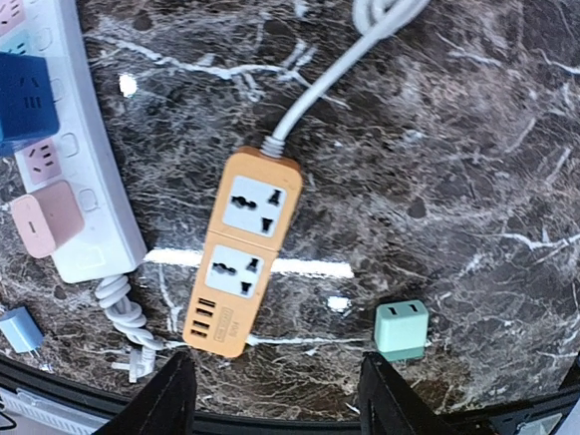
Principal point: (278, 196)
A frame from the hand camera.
- Vector, fingertips to the orange two-socket plastic power strip, camera axes x right, y down, z forward, millimetres.
= -10, -58, 119
- Compute the position of the green plug relative to the camera in millimetres. Axis convention: x right, y down, z forward.
= 96, 97, 242
